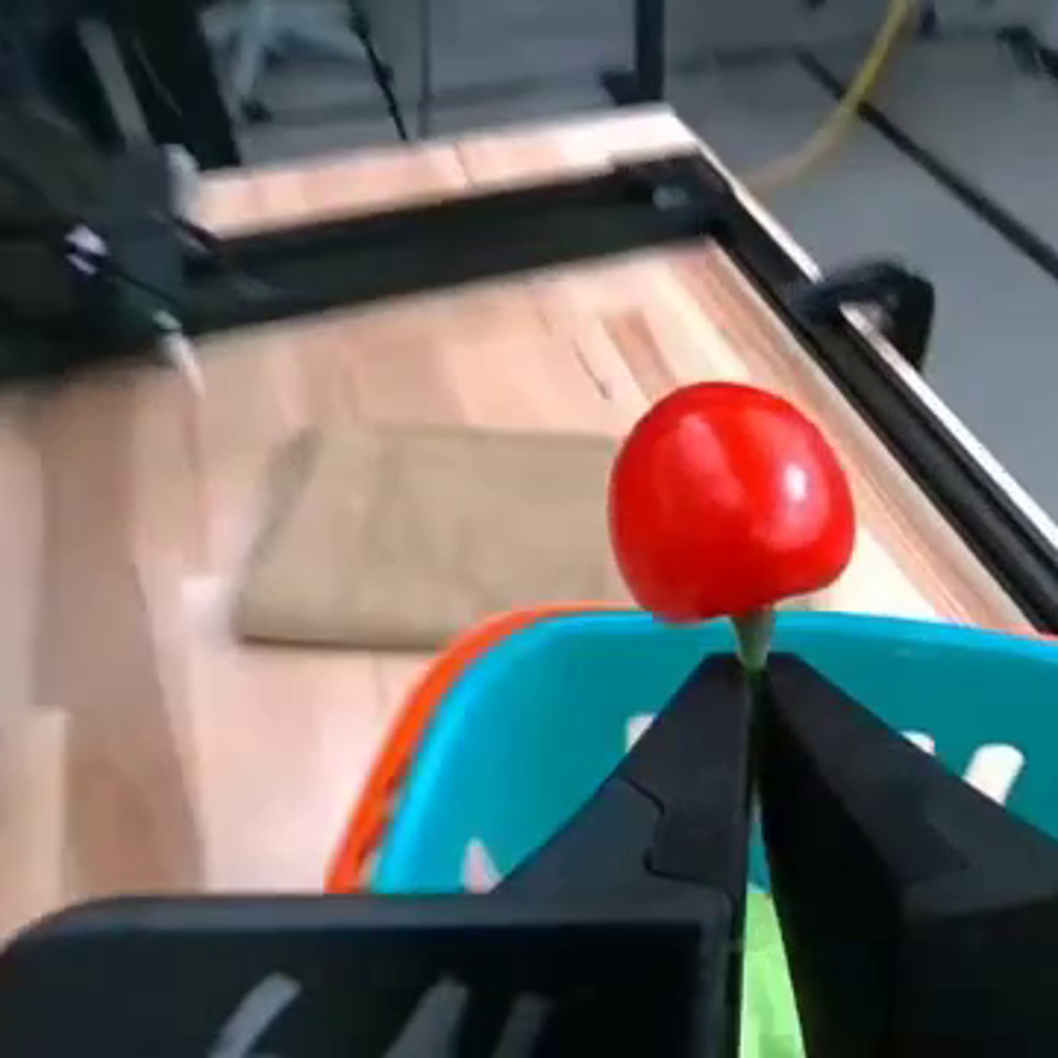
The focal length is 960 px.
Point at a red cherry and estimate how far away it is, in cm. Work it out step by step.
Pixel: (727, 495)
Edges: (612, 538), (836, 457)
Apparent size = √((836 − 612)² + (538 − 457)²) = 238 px
Real size ≈ 2.7 cm
Distance from the camera = focal length × real size / apparent size = 960 × 2.7 / 238 = 10.9 cm
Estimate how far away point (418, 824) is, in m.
0.227
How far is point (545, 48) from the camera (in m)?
2.962
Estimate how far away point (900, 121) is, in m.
2.663
